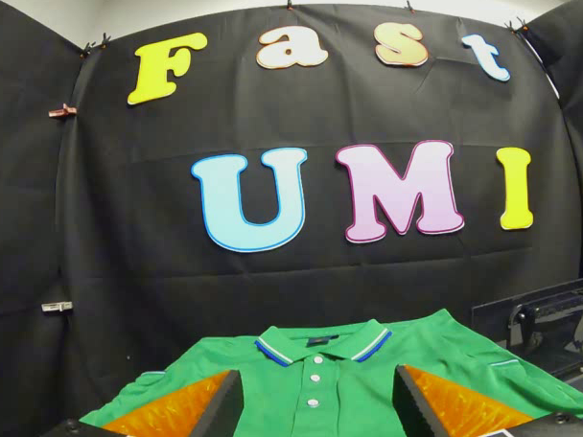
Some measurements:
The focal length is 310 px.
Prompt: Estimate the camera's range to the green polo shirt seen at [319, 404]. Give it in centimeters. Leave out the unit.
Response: 20.5

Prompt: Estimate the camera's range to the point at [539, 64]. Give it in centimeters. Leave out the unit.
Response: 84.4

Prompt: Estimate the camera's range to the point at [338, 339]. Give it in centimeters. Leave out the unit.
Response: 35.2

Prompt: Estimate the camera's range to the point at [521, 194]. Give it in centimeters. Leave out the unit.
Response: 81.2

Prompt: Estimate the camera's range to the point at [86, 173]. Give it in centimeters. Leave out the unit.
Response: 87.5

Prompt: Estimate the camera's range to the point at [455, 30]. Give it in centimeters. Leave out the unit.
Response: 88.4

